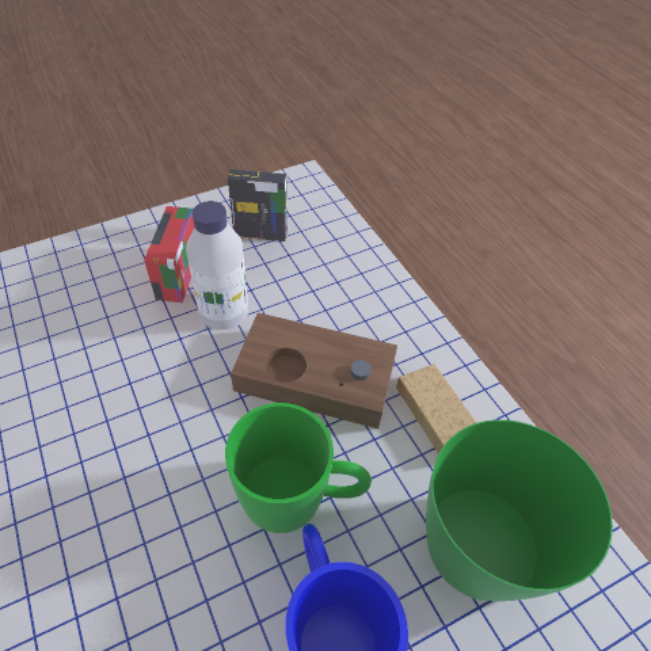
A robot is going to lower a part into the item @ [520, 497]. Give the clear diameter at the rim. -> ~4.4 inches
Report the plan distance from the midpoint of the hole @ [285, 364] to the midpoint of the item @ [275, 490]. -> ~4.4 inches
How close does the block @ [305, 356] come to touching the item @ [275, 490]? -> ~1.8 inches
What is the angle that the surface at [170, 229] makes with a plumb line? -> ~90°
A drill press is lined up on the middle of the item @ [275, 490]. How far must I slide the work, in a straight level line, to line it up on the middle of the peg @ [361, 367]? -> ~4.9 inches
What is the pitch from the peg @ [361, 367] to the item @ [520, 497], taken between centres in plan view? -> ~6.6 inches
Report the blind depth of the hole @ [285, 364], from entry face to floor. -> ~0.5 inches
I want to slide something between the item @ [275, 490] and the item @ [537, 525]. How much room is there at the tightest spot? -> ~1.7 inches
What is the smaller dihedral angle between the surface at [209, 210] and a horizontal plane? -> ~0°
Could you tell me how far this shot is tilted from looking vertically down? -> ~38°
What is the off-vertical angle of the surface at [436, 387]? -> ~90°
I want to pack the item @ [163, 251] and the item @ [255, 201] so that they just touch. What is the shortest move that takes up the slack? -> ~1.7 inches
